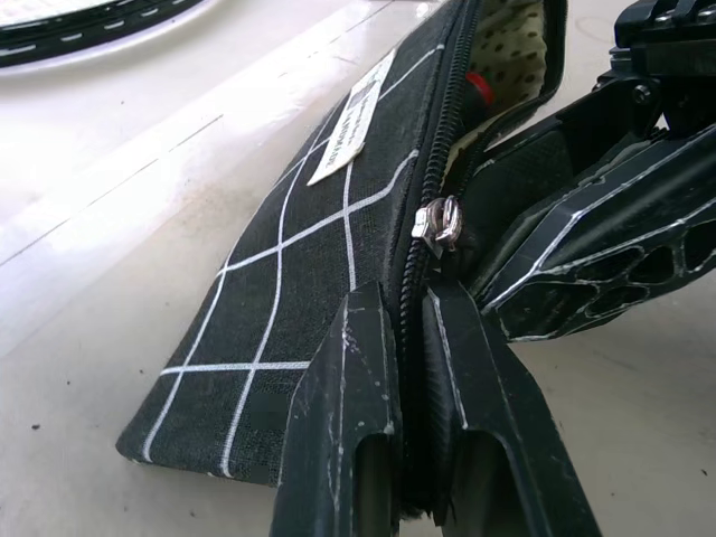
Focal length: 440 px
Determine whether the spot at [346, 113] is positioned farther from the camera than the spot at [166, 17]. no
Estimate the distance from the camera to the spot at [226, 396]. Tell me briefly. Somewhere near 12.1 centimetres.
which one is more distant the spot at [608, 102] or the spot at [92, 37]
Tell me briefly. The spot at [92, 37], I'd say.
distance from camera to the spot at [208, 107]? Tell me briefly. Close to 26.8 centimetres.
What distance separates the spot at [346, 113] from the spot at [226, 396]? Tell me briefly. They're about 11.2 centimetres apart.
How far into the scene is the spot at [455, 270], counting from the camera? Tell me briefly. Somewhere near 9.0 centimetres.
